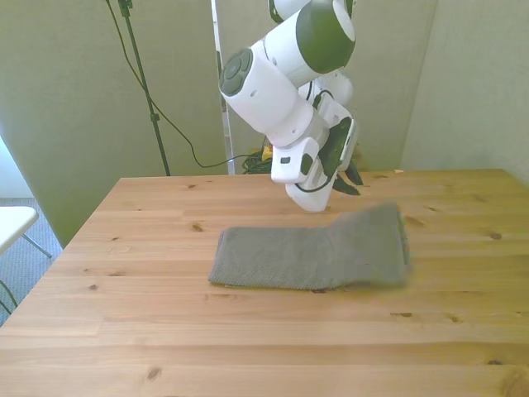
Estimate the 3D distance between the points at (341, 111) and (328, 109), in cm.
3.7
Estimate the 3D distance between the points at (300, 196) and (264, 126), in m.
0.130
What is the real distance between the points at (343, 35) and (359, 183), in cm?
29.5
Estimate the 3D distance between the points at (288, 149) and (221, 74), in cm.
14.8
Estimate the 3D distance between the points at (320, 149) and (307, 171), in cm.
5.3
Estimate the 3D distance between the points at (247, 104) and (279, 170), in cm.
12.4
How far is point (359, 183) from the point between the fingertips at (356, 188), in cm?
1.3
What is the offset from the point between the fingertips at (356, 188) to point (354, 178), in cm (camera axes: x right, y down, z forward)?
-1.0, -1.9, -1.9
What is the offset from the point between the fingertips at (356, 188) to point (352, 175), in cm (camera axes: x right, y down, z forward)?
-1.5, -2.3, -2.6
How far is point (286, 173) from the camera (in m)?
0.514
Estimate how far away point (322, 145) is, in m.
0.537
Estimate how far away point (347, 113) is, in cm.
59.9
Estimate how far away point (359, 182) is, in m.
0.649
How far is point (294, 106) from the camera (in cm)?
47.3
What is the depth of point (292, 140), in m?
0.497
